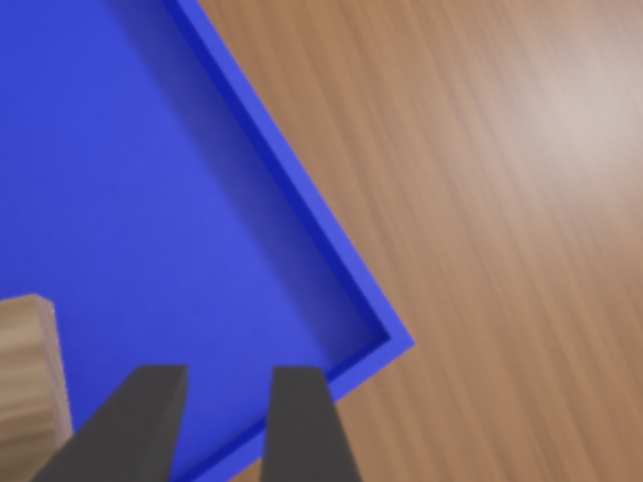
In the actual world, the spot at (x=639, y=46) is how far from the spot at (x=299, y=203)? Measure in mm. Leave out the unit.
107

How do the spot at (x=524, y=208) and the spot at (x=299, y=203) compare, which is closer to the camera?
spot at (x=299, y=203)

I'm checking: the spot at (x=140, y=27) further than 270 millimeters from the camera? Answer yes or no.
no

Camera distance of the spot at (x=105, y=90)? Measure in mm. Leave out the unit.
151

